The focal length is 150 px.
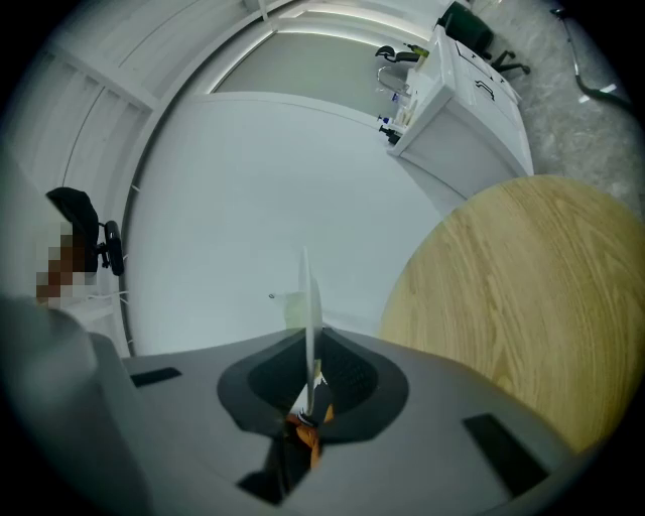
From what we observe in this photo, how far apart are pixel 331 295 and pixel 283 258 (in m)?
0.330

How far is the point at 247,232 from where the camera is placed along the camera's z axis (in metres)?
0.802

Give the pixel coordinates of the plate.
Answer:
(308,301)

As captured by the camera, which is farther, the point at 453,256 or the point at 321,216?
the point at 321,216

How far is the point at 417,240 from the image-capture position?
78.1 cm

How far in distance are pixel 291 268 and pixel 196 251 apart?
0.658 metres

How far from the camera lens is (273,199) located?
78.3 cm

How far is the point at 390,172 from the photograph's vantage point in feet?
2.475

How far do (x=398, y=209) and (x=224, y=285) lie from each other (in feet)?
3.667

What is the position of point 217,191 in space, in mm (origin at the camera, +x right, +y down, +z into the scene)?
(-642, -384, 786)

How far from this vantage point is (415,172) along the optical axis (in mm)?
748

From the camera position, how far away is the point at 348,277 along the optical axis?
807 millimetres

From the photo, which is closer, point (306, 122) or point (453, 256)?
point (453, 256)

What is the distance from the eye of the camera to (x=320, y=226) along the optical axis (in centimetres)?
78.9

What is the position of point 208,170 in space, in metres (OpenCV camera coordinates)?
(-0.737, -0.544, 0.776)

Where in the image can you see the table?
(523, 293)

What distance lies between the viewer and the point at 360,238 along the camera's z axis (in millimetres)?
790

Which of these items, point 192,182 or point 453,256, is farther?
point 192,182

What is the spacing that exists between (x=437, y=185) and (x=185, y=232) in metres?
1.639
